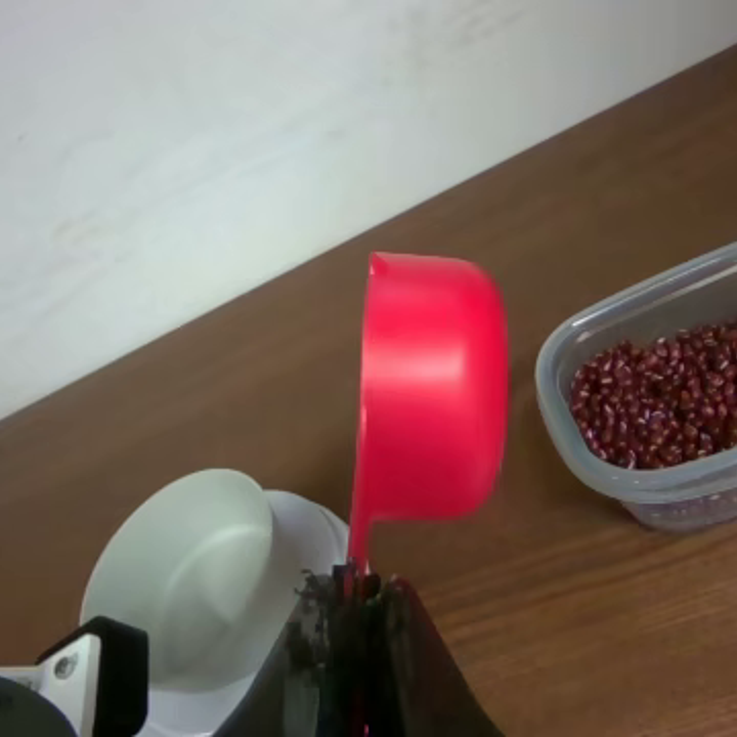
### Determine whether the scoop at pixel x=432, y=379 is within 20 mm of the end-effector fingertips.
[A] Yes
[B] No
B

